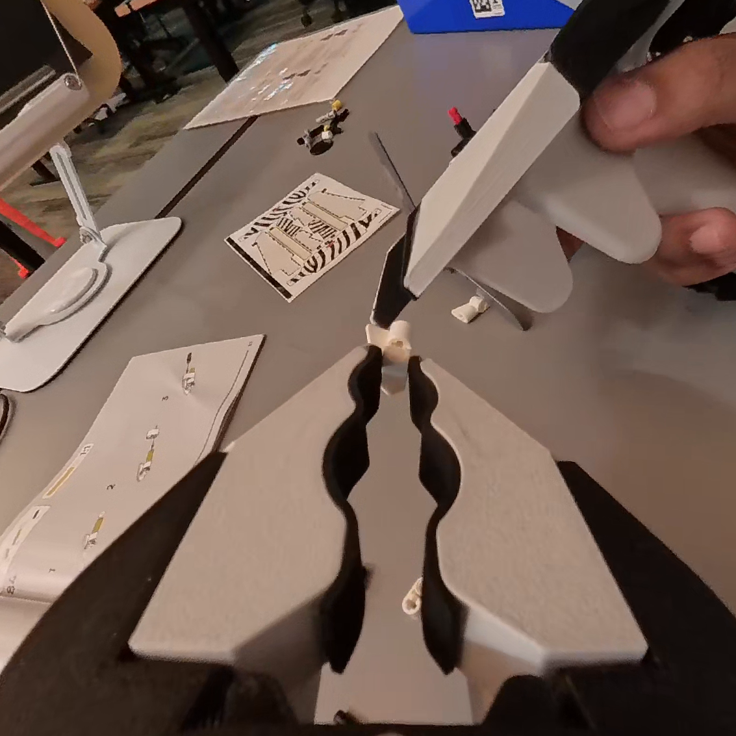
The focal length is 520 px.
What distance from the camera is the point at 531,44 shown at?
0.48 metres

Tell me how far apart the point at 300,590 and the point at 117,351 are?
419 mm

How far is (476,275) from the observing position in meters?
0.18

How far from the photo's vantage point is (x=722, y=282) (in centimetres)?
20.9

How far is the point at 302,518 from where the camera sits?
0.268ft

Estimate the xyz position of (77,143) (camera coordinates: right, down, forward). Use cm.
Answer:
(-235.3, -181.2, 464.4)

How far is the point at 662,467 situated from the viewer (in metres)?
0.19

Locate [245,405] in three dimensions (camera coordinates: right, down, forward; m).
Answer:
(-0.073, 0.025, 0.325)

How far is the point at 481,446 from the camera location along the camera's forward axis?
9.7cm

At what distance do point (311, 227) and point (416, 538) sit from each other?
293 mm

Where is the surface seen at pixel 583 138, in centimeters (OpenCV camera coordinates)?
(6.1, -6.3, 14.9)

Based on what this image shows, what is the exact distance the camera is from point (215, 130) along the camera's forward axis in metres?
0.71

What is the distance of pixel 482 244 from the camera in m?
0.18

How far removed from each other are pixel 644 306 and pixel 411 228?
146mm

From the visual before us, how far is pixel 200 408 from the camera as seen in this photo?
33.7cm

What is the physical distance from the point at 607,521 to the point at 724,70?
13.7 centimetres
